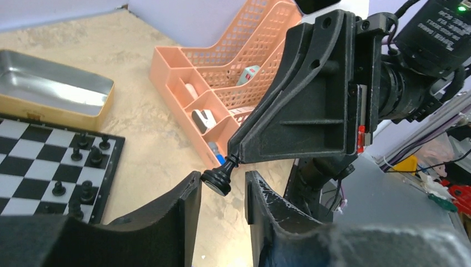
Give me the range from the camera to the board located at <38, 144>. 36.7 cm
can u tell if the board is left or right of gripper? left
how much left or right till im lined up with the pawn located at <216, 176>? left 0.5 cm
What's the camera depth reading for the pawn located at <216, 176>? 13.8 cm
